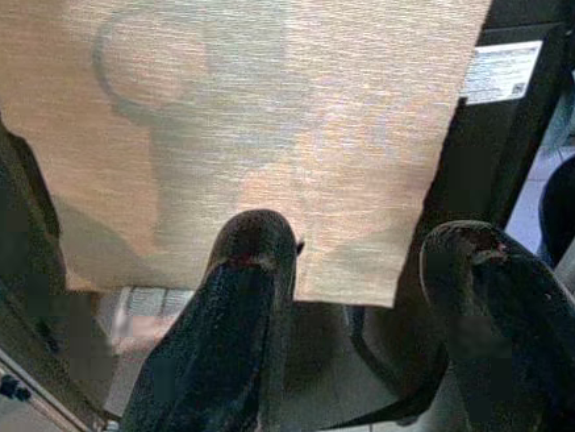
- whether the spot at pixel (113, 96) is farther from the viewer than the spot at pixel (507, 332)
= yep
- How far is the spot at pixel (341, 24) from where the picture was taken (centimetres)? Digits only.
= 30.5
- Can you see whether the spot at pixel (196, 63) or the spot at pixel (338, 223) is farther from the camera?
= spot at pixel (338, 223)
